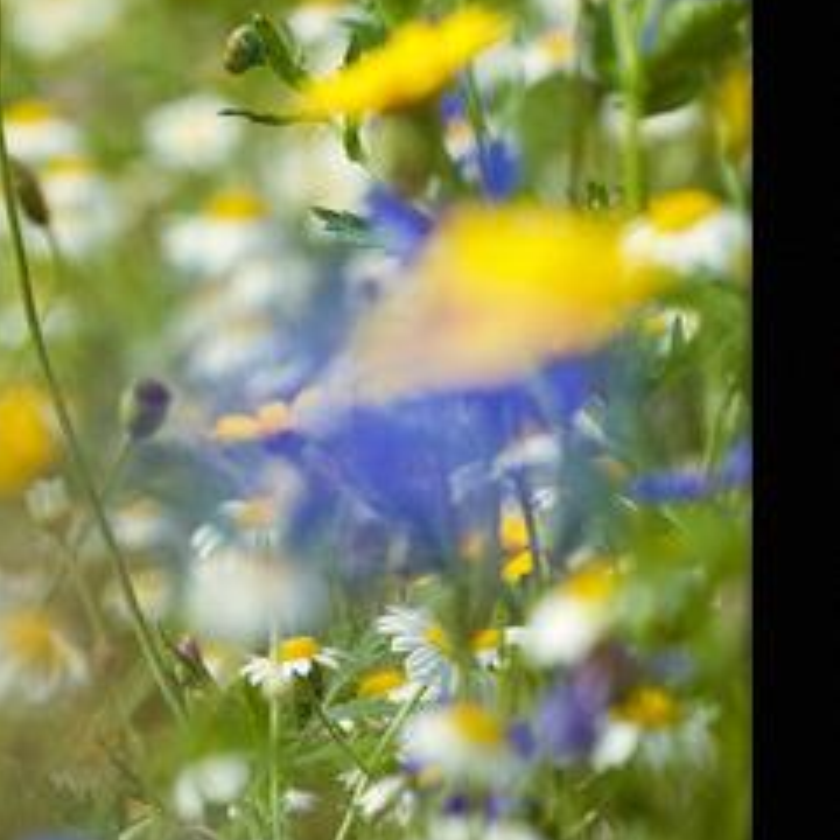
* **the poppy stem @ (33, 320) range from camera (inches):** 30.1
* **the yellow flower @ (498, 302) range from camera (inches):** 30.7
* **point (446, 446) range from camera (inches):** 30.8
